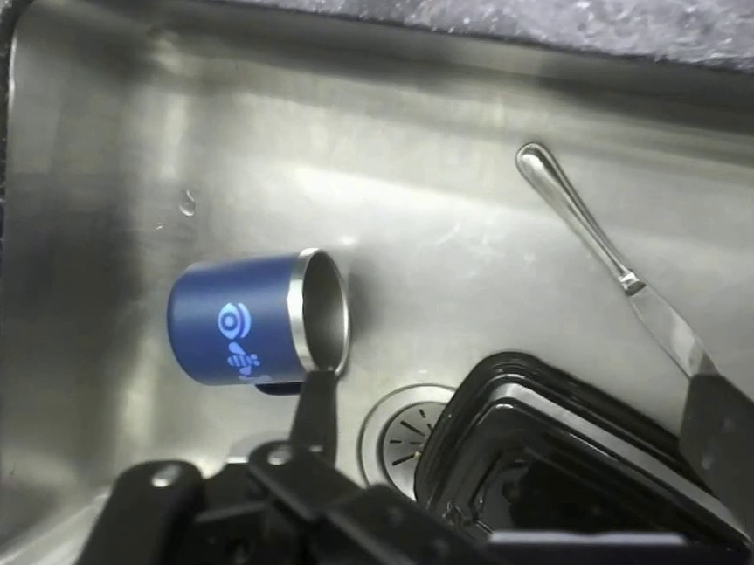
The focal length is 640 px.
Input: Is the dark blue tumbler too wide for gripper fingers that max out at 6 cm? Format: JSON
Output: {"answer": true}
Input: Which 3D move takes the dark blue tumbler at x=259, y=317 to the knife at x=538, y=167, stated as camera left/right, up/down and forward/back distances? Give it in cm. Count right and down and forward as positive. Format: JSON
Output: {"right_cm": 18.5, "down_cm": -10.0, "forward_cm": 0.2}
